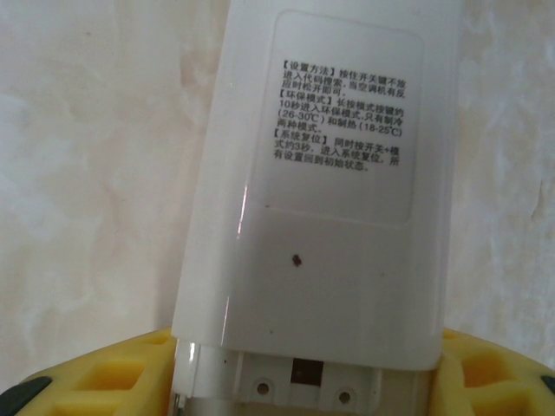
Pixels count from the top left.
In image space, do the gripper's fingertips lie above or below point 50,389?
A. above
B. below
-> A
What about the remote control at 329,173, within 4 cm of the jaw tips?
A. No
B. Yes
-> A
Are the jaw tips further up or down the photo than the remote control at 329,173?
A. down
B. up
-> A
